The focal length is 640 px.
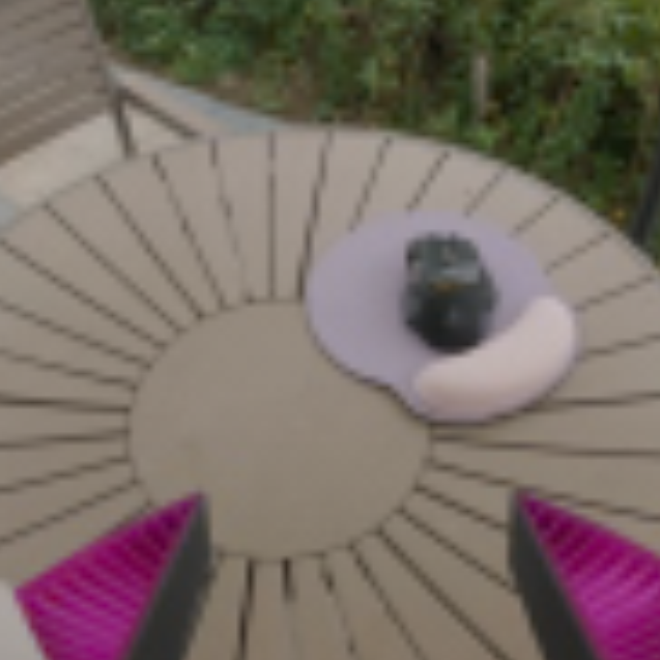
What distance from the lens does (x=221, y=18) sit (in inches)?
86.06

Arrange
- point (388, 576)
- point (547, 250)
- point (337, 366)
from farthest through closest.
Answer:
point (547, 250), point (337, 366), point (388, 576)

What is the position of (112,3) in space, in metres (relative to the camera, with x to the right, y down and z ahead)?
(-0.963, -1.378, 2.364)

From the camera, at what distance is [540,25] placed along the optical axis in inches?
60.86

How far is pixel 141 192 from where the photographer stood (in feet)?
2.285

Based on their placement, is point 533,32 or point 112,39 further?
point 112,39

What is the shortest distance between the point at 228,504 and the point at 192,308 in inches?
7.99

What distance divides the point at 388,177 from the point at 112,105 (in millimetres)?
696

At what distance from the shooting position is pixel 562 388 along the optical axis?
1.710 feet

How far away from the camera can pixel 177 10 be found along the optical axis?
2.207 metres

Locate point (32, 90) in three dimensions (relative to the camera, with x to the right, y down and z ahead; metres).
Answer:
(-0.552, -0.422, 1.011)

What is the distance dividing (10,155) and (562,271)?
955 mm

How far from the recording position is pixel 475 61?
170.9 centimetres

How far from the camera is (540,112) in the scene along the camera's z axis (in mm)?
1665

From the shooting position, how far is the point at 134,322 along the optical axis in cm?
57.7

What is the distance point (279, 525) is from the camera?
45.2cm

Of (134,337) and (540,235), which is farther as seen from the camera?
(540,235)

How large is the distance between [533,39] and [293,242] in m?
1.309

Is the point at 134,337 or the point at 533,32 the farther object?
the point at 533,32

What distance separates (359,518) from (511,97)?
1.584 meters

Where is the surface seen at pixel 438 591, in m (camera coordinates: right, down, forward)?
(0.074, 0.187, 0.419)

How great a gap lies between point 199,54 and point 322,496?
2.185 m

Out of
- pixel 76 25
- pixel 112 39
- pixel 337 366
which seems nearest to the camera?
pixel 337 366
